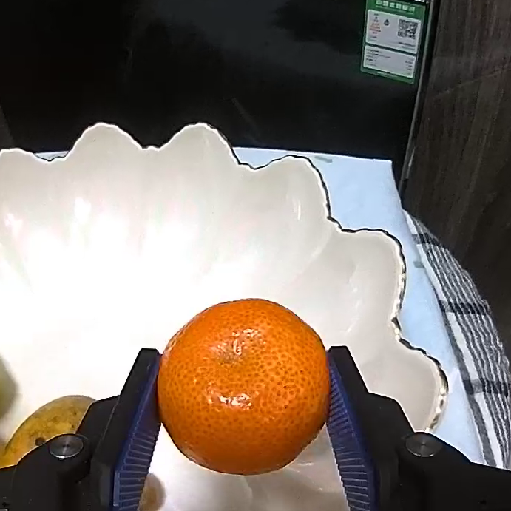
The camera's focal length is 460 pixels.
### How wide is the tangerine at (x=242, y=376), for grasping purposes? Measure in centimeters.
Just about 4.0 cm.

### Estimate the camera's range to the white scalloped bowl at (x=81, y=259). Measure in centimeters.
25.2 cm or so.

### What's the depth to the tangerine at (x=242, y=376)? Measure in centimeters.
Looks like 9.7 cm.

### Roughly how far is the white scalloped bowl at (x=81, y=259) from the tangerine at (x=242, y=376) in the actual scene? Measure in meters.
0.182 m or so.

